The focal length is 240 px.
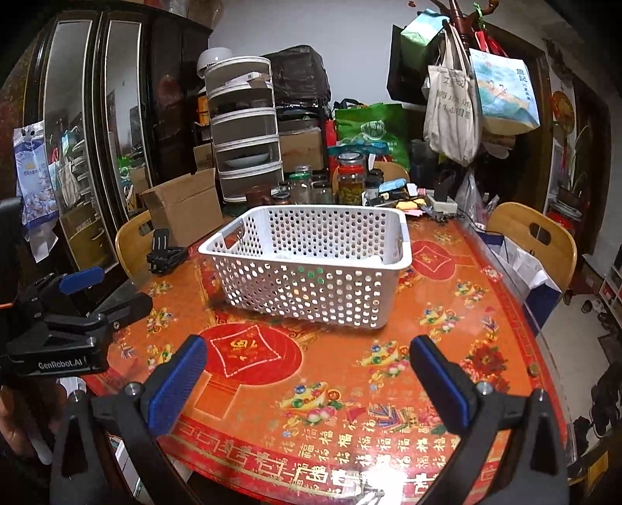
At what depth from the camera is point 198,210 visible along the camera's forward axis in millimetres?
654

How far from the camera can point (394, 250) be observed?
15.54 inches

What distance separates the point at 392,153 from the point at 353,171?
53.4 centimetres

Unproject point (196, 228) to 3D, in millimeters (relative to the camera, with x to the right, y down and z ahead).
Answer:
(-338, -117, 664)

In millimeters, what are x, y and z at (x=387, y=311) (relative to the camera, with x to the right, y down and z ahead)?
(107, 60, 307)

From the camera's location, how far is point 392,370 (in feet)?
0.903

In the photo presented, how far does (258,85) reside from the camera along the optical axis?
0.594 m

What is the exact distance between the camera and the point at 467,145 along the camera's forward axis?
0.652 meters

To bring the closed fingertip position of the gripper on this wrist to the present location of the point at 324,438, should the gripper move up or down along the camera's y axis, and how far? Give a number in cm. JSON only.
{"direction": "down", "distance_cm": 14.9}

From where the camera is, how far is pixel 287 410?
0.801 feet

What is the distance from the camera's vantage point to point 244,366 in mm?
303

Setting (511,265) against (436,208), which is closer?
(511,265)

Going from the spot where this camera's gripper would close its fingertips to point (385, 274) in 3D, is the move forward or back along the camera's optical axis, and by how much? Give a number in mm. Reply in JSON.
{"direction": "forward", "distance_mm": 132}

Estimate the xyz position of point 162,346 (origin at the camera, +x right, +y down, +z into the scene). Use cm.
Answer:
(-24.5, 13.4, 33.3)

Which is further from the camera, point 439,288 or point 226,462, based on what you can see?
point 439,288

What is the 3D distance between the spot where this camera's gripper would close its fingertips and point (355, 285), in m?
0.162

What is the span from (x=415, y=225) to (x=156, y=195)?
72.4 cm

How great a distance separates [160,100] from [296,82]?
69.9cm

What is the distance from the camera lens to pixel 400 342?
31.0cm

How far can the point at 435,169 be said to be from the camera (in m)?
1.070

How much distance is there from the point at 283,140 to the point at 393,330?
3.465ft

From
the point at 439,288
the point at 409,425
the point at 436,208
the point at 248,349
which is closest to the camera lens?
the point at 409,425

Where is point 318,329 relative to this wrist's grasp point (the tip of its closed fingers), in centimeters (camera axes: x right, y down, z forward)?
(1.5, 5.8, 22.2)

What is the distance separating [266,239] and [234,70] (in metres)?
0.609

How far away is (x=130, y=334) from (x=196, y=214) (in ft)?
1.359

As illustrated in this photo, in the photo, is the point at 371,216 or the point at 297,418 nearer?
the point at 297,418

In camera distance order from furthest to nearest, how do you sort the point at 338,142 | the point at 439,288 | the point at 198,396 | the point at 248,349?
the point at 338,142, the point at 439,288, the point at 248,349, the point at 198,396
